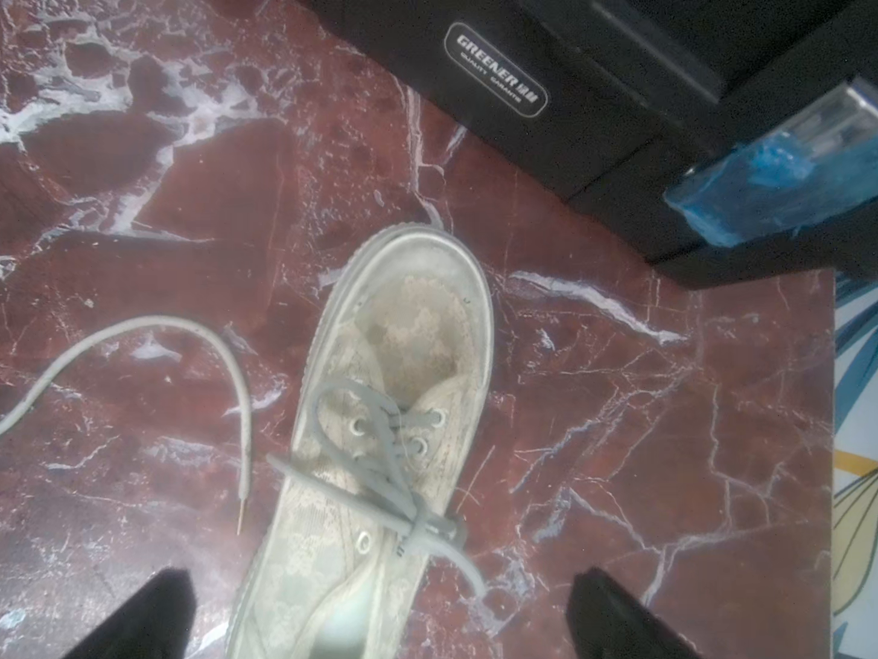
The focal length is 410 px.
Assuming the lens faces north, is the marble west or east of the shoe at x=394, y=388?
west

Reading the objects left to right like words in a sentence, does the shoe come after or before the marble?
after

